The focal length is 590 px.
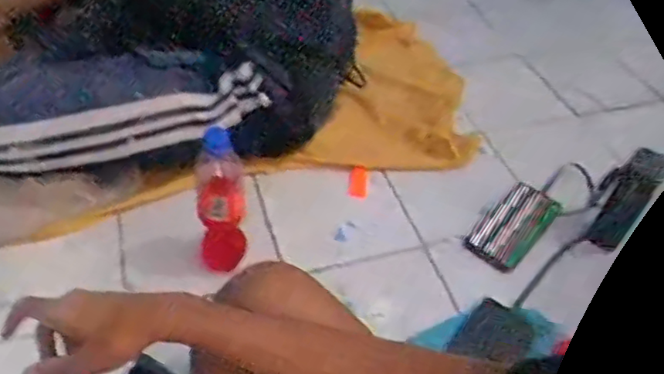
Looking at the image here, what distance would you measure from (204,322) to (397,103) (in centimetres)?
59.4

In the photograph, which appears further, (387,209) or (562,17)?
(562,17)

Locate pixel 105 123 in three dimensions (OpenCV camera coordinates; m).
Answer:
(-0.279, -0.078, 0.725)

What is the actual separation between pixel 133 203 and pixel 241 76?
235 mm

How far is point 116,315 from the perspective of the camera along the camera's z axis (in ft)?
1.686

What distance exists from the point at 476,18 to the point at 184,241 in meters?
0.791

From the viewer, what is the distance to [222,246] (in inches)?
30.07

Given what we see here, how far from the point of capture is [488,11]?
1221 millimetres

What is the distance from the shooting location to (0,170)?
70.0 centimetres

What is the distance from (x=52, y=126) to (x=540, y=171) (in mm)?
813

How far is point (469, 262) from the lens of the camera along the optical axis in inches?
32.52

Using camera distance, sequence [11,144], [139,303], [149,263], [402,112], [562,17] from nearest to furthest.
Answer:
1. [139,303]
2. [11,144]
3. [149,263]
4. [402,112]
5. [562,17]

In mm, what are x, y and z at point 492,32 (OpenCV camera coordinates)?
(352, -340, 1294)

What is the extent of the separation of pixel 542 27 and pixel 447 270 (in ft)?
2.310

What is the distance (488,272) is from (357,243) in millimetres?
186

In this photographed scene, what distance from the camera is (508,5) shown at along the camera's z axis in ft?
3.912

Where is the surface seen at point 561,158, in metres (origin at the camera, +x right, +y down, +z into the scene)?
(0.418, -0.051, 1.071)

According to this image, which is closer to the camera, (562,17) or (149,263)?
(149,263)

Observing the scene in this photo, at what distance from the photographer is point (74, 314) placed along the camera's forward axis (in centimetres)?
50.5

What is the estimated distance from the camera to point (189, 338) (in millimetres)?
532

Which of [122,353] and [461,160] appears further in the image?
[461,160]

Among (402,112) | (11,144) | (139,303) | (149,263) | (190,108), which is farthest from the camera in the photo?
(402,112)

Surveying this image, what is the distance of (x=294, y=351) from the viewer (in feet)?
1.763
